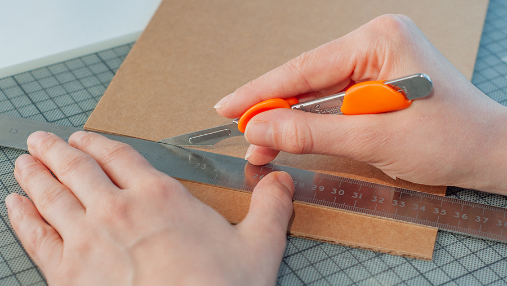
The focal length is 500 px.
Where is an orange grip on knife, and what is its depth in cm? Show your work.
Pixel: (372, 99)
Edge pixels: (343, 100), (411, 100)
Apparent size = 411 - 343 = 68 px
Physical size ≈ 3.0 cm
Depth = focal length × physical size / apparent size = 500 × 3.0 / 68 = 22.1 cm
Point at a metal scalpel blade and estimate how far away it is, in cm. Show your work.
Pixel: (204, 136)
Edge pixels: (158, 142), (238, 130)
Apparent size = √((238 - 158)² + (142 - 130)²) = 81 px
Physical size ≈ 4.3 cm
Depth = focal length × physical size / apparent size = 500 × 4.3 / 81 = 26.5 cm
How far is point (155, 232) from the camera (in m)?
0.197
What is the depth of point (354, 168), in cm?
26.6
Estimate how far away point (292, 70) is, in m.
0.242
